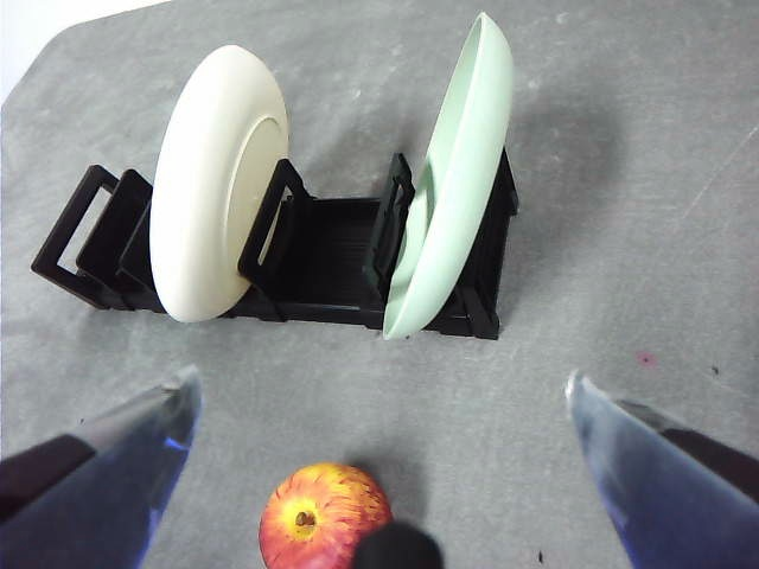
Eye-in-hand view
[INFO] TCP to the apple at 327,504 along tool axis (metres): 0.11
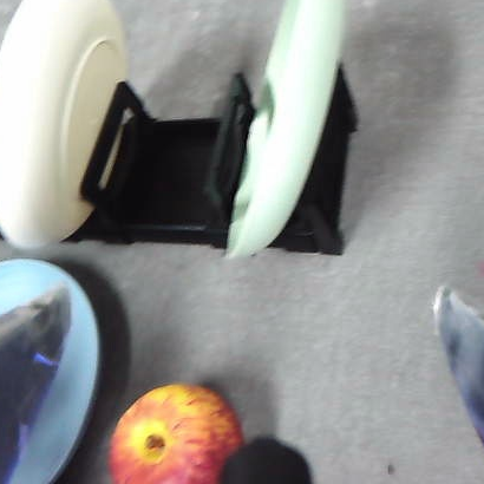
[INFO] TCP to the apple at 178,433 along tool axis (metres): 0.10
